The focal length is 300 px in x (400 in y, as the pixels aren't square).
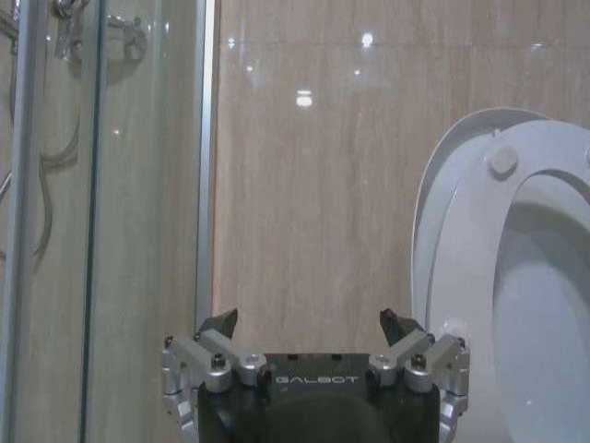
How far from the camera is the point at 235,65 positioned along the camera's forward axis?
77.2cm

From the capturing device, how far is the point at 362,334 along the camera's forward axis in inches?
26.32

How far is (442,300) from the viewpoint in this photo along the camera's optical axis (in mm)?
374

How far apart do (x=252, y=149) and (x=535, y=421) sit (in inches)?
25.94

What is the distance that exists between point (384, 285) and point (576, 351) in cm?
32.3

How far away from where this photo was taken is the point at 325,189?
2.338 ft

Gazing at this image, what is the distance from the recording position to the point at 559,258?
1.480 feet

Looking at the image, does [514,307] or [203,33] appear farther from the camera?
[203,33]

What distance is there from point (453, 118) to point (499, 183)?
352 millimetres

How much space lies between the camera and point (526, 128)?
0.413 metres

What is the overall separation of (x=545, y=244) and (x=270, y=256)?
1.675 ft

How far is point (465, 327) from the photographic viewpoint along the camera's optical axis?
354mm

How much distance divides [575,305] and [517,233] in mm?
123

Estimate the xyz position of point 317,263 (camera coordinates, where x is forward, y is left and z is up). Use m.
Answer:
(0.695, -0.052, -0.066)

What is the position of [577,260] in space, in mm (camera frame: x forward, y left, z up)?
(445, -427, -40)

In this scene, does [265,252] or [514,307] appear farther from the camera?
[265,252]

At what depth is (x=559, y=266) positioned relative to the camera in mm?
454

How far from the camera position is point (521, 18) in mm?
727

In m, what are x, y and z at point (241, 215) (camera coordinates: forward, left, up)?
(0.721, 0.127, 0.017)

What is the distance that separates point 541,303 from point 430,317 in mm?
239

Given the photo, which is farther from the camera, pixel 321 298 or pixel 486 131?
pixel 321 298
